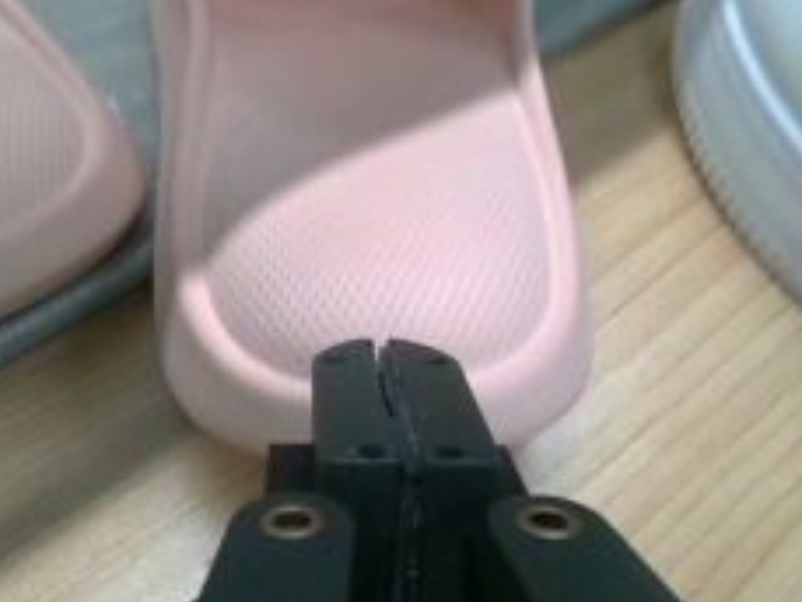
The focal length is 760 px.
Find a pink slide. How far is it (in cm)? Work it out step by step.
Position in the image: (369, 197)
Edge pixels: (158, 224), (568, 219)
Apparent size = √((568 - 158)² + (224 - 219)²) = 410 px
Physical size ≈ 8.3 cm
Depth = focal length · physical size / apparent size = 760 · 8.3 / 410 = 15.4 cm
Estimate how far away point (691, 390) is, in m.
0.184
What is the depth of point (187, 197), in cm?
15.3
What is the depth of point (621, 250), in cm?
20.5
